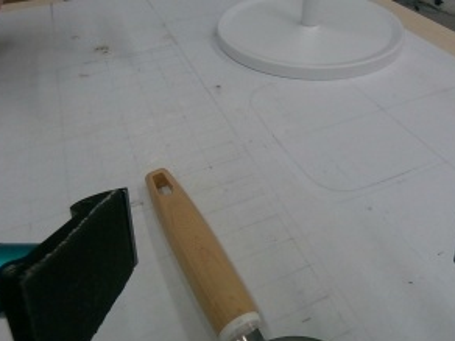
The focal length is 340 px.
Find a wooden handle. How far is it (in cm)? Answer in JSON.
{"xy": [214, 279], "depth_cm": 16.0}
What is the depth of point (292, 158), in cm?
24.6
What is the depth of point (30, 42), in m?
0.384
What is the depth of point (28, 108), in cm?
29.4
